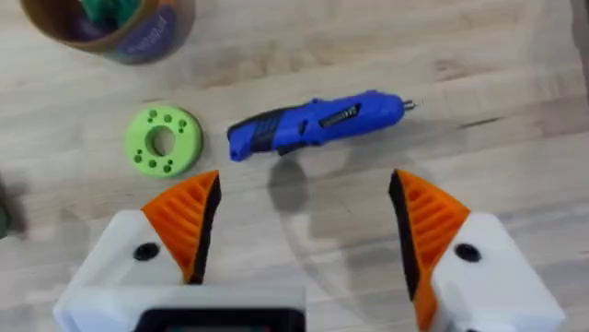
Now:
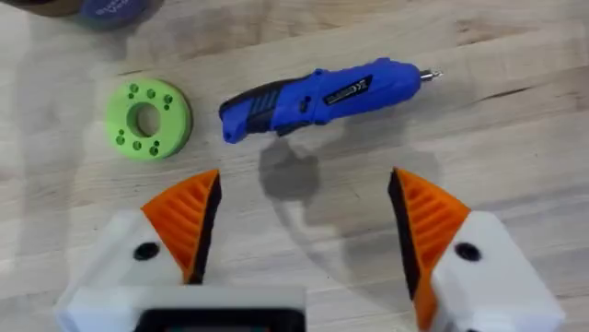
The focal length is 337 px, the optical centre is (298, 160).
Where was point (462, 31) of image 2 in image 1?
[440, 70]
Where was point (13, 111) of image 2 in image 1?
[44, 132]
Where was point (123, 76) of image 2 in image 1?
[145, 103]
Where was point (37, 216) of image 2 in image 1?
[56, 228]
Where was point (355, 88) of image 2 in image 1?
[347, 114]
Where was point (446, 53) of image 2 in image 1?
[428, 88]
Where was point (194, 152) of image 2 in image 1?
[204, 171]
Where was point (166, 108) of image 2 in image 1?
[180, 131]
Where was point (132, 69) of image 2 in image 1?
[152, 97]
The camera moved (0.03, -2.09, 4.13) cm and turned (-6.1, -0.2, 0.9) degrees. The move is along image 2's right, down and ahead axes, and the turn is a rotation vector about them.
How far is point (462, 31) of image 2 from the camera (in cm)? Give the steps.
Match in image 1: (440, 70)
Lens distortion: small
Without the rotation = (440, 70) rotated by (6.1, 0.2, -0.9) degrees = (445, 28)
Disparity in x = 445 - 462 = -17 px
Pixels from centre = 445 - 298 = 147 px
Depth = (focal length · move right - pixels from centre · move ahead) / disparity = (337 · 0.03 - 147 · 4.13) / (-17) = (10.11 - 607.11) / (-17) = -597 / (-17) = 35.1 cm
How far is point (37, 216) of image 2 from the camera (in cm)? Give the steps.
Match in image 1: (56, 228)
Lens distortion: small
Without the rotation = (56, 228) rotated by (6.1, 0.2, -0.9) degrees = (62, 195)
Disparity in x = 62 - 37 = 25 px
Pixels from centre = 62 - 298 = -236 px
Depth = (focal length · move right - pixels from centre · move ahead) / disparity = (337 · 0.03 - (-236) · 4.13) / 25 = (10.11 - (-974.68)) / 25 = 984.79 / 25 = 39.4 cm
